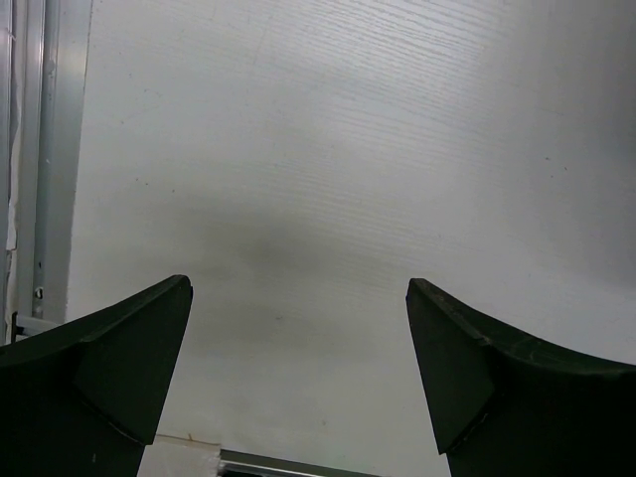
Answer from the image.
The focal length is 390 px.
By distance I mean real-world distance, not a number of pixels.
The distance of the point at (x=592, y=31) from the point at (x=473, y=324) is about 24.6 centimetres.
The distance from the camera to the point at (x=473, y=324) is 9.5 centimetres.
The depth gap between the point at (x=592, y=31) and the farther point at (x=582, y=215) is 3.6 centimetres.
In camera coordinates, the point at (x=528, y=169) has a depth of 26.2 centimetres.
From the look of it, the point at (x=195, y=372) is 30.3 centimetres from the camera.
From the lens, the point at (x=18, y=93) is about 26.7 centimetres away.
